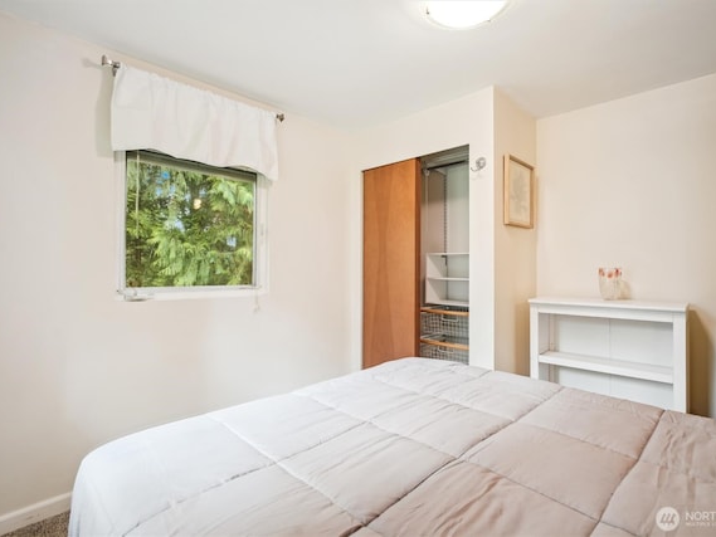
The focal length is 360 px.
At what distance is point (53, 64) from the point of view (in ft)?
6.02

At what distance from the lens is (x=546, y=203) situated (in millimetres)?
2851

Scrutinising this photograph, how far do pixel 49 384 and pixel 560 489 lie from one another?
86.6 inches

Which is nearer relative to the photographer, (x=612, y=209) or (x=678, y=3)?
(x=678, y=3)

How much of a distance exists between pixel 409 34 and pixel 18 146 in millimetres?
1951

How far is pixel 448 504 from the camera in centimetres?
78

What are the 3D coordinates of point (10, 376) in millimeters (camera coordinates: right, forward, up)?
(-1596, 1722, -499)

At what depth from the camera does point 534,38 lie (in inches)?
72.8

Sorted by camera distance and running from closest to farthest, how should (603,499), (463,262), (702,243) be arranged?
(603,499) < (702,243) < (463,262)

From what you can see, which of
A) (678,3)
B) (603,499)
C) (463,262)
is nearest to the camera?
(603,499)

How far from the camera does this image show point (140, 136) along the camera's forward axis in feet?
6.51

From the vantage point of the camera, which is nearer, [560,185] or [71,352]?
[71,352]

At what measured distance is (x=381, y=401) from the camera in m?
1.37

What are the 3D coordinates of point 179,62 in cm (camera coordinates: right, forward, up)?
(-103, 214, 119)

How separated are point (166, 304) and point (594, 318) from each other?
288 centimetres

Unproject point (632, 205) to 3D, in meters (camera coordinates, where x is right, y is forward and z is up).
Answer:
(1.91, 2.46, 0.44)

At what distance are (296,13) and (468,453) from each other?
1945mm

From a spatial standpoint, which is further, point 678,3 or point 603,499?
point 678,3

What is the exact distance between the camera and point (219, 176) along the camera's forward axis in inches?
97.7

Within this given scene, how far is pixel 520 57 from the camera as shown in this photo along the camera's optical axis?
2023 mm

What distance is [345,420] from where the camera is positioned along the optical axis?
122cm

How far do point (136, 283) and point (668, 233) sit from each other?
3.34 metres

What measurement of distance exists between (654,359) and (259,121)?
308cm
